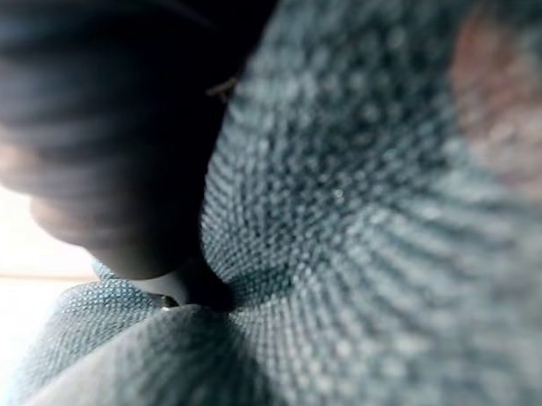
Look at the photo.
Depth-wise, the spot at (x=0, y=36) or the weave at (x=381, y=234): which comes first?
=> spot at (x=0, y=36)
Depth-wise, the spot at (x=145, y=373) or the spot at (x=93, y=223): which comes first?
=> spot at (x=145, y=373)
Depth-wise, the spot at (x=93, y=319) or the spot at (x=391, y=2): which comes first?
=> spot at (x=391, y=2)
From the spot at (x=145, y=373), how far is the spot at (x=364, y=164)? Report lengths in centimetres. A rough figure will do. Digits only.
=> 6
Estimate, in the real 3D scene, the distance from the spot at (x=153, y=355) to the weave at (x=381, y=234). Report lengths in centimetres. A rough figure will do. Digits only.
=> 5
If you stretched a string from the spot at (x=0, y=36) straight to the spot at (x=93, y=223), how long would it be? Report lengths in centimetres. A rough figure will do. Digits only.
=> 5
Is the spot at (x=153, y=355) out past 3 cm from the camera? (Y/N)
=> Y
